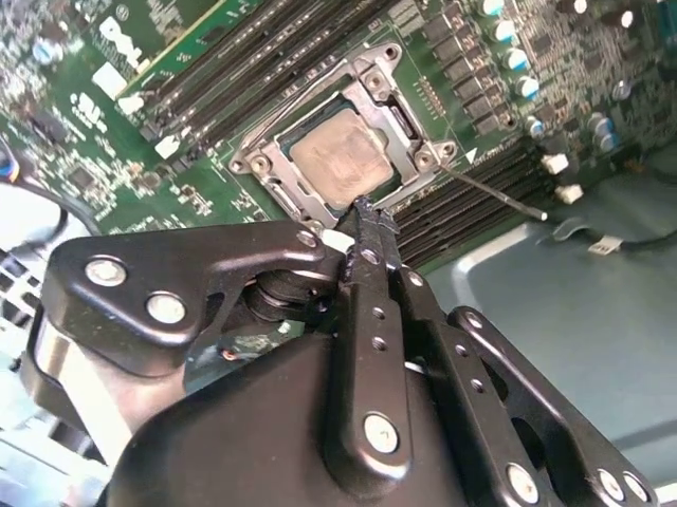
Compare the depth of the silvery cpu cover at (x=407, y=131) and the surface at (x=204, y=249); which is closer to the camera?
The surface at (x=204, y=249).

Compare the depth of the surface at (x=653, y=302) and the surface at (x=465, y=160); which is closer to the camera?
The surface at (x=653, y=302).

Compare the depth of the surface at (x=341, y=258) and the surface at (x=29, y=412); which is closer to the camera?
The surface at (x=341, y=258).

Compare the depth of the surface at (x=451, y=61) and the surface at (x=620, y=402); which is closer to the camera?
The surface at (x=620, y=402).

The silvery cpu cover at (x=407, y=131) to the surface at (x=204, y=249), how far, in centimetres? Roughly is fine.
15 cm.

